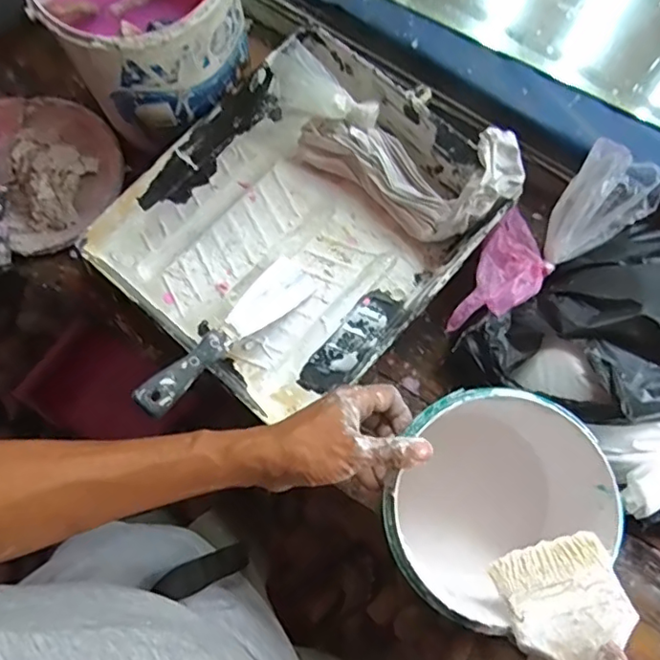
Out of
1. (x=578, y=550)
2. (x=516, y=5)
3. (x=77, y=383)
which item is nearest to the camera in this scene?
(x=578, y=550)

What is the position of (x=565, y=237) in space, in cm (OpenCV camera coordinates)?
(22.6, -8.8, 54.7)

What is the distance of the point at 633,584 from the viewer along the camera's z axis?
0.550 meters

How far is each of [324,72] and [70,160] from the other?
297mm

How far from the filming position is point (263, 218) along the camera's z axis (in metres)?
0.608

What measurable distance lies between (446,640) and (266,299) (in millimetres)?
1048

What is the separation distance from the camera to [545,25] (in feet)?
3.629

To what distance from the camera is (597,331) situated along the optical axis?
513mm

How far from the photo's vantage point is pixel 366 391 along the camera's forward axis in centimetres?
43.1

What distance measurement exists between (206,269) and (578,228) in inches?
14.50

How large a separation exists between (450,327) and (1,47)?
0.603m

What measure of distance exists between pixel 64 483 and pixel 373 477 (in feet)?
0.717

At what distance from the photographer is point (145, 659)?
0.928ft

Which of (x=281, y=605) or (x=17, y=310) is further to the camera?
(x=17, y=310)

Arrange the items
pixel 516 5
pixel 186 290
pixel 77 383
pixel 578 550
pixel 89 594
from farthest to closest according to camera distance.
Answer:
pixel 77 383 → pixel 516 5 → pixel 186 290 → pixel 578 550 → pixel 89 594

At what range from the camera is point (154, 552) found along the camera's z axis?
471 mm

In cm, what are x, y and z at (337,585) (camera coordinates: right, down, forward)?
(1.5, 53.3, 119.0)

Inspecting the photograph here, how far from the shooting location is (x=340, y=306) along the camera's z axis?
23.02 inches

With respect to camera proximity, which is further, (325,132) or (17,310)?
(17,310)

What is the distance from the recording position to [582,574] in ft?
1.281

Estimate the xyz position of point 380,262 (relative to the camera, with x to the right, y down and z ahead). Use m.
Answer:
(0.053, -0.071, 0.602)

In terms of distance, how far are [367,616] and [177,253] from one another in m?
0.986

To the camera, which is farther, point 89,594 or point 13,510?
point 89,594
